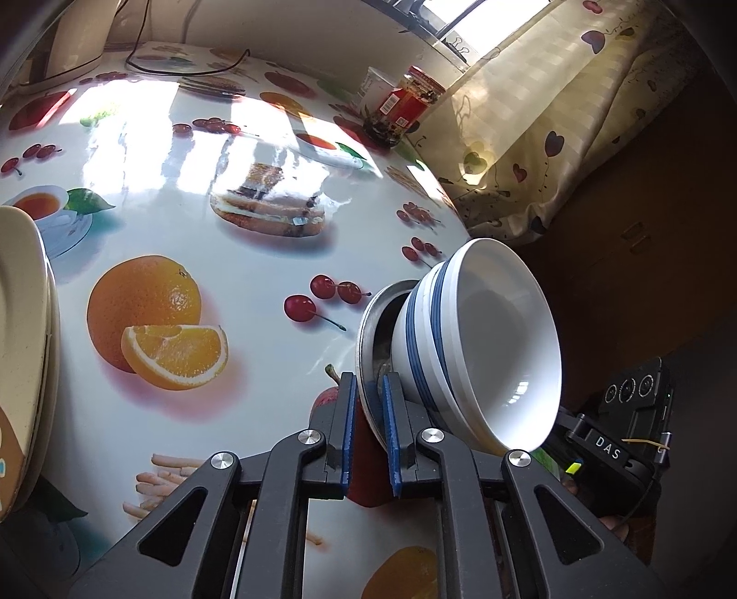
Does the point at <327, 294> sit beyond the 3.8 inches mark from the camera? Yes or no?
Yes.
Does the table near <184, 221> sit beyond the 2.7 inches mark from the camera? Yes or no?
Yes.
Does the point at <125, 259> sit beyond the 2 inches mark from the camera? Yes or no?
Yes.
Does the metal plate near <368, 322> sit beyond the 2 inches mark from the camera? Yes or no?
Yes.
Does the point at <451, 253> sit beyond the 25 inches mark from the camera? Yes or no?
No.
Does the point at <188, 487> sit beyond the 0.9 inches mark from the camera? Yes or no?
Yes.
